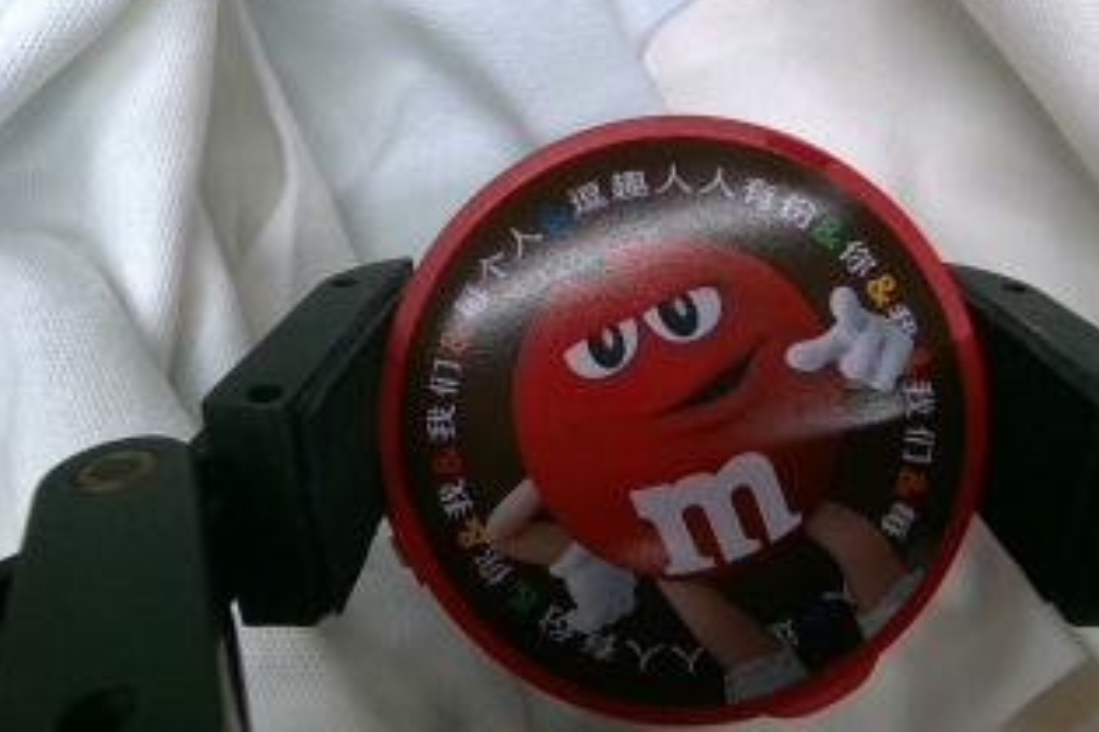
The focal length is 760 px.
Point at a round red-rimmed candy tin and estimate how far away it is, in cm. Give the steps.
Position in the image: (684, 418)
Opposite edges: (383, 418), (981, 418)
Apparent span = 981 - 383 = 598 px
Actual span ≈ 5.7 cm
Depth = focal length × actual span / apparent span = 760 × 5.7 / 598 = 7.2 cm
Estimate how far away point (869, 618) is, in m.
0.070
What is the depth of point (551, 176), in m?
0.072
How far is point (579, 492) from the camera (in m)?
0.069
